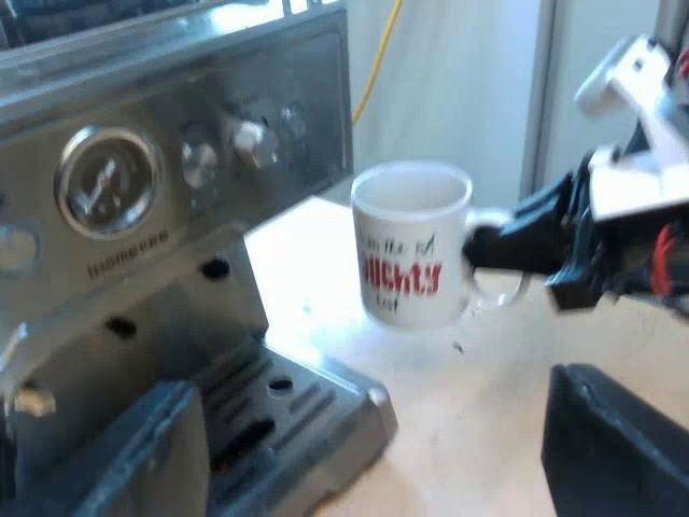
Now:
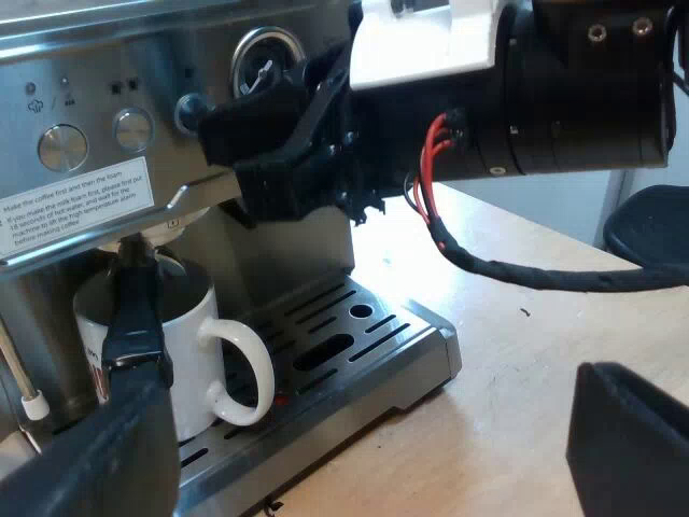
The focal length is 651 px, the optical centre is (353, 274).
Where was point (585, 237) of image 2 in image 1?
hidden
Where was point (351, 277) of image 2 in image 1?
[265, 342]
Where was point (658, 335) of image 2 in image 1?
[596, 354]
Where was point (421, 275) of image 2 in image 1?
[346, 318]
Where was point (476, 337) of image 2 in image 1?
[411, 385]
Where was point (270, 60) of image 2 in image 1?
[112, 162]
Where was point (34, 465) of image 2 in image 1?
on the gripper
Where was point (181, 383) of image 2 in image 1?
out of view
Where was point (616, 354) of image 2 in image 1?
hidden
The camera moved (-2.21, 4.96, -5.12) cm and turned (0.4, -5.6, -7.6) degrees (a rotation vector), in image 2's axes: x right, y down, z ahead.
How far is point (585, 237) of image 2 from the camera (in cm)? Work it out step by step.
In image 1: hidden, so can't triangulate
Estimated depth: about 147.0 cm
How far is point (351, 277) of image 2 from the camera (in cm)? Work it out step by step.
In image 1: (265, 342)
Lens distortion: small
Without the rotation = (265, 342) rotated by (-0.4, 5.6, 7.6) degrees = (321, 338)
Parallax in y = 338 - 277 = 61 px
Pixels from centre = 338 - 274 = 64 px
Depth = (focal length * move down - pixels from centre * move ahead) / parallax = (651 * 4.96 - 64 * (-5.12)) / 61 = (3228.96 - (-327.68)) / 61 = 3556.64 / 61 = 58.3 cm
